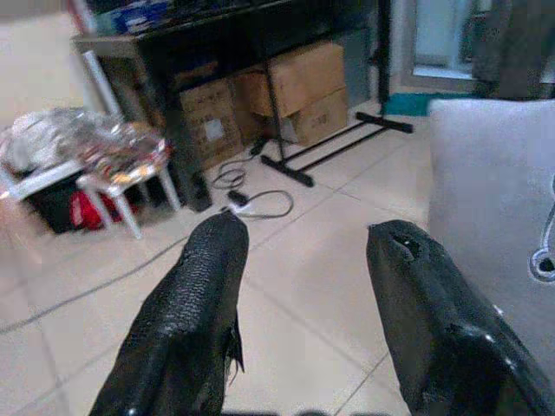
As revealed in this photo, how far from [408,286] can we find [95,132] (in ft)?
4.084

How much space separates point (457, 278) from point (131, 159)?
1292mm

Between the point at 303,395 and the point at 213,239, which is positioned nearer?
the point at 213,239

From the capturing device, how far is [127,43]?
1.121m

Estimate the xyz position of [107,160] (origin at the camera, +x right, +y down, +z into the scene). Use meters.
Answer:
(-0.589, -0.155, 1.191)

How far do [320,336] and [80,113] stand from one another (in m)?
1.155

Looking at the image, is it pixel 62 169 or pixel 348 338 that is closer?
pixel 348 338

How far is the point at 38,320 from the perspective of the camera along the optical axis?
1.105 m

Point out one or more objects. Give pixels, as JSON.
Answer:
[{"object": "black stand", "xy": [335, 144]}, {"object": "brown cardboard box", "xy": [210, 131]}]

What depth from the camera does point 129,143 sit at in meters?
1.196

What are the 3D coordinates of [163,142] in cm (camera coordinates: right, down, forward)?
(-42.9, -23.2, 128.4)

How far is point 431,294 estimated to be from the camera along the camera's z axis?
0.066 metres

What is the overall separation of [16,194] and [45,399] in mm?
770

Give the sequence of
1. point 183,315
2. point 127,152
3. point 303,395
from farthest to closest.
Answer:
point 127,152 → point 303,395 → point 183,315

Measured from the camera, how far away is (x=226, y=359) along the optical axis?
68 mm

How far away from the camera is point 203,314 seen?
6.2 cm

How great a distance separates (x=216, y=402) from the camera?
6.6 centimetres

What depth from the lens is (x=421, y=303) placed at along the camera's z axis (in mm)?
67
